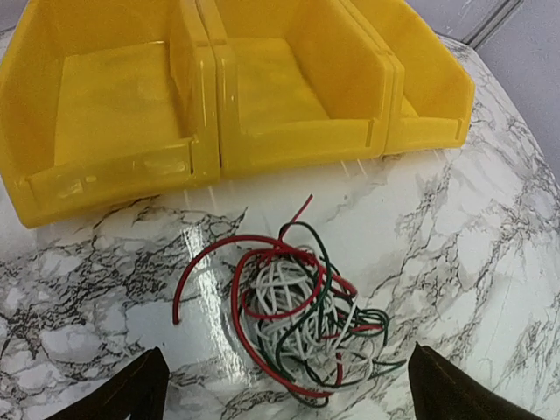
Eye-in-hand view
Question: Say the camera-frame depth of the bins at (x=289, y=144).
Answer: Roughly 6.8 in.

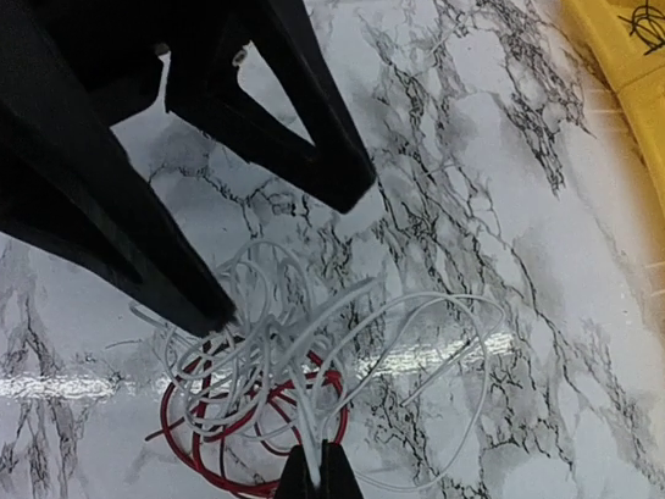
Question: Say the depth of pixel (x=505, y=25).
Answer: Roughly 10.0 in.

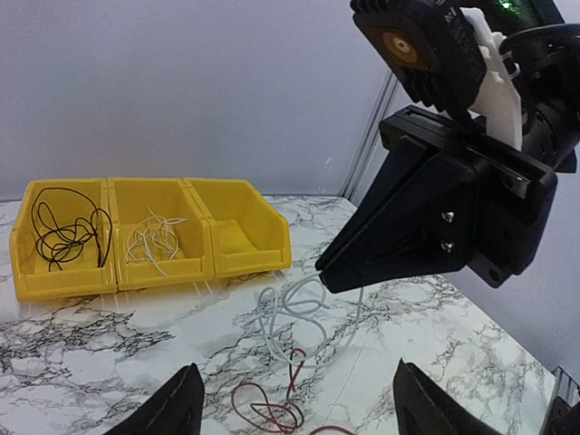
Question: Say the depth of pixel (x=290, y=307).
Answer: Roughly 15.8 in.

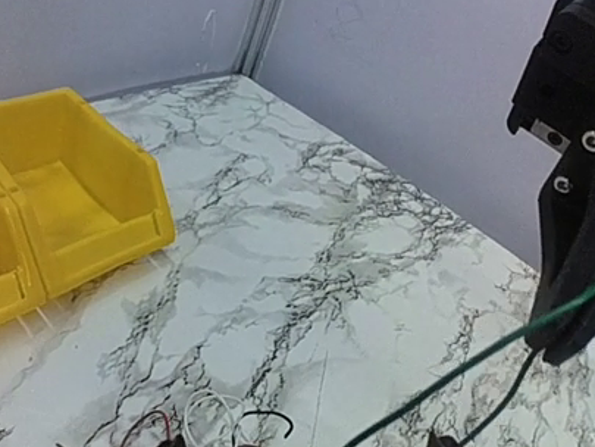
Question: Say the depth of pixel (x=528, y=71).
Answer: Roughly 5.9 in.

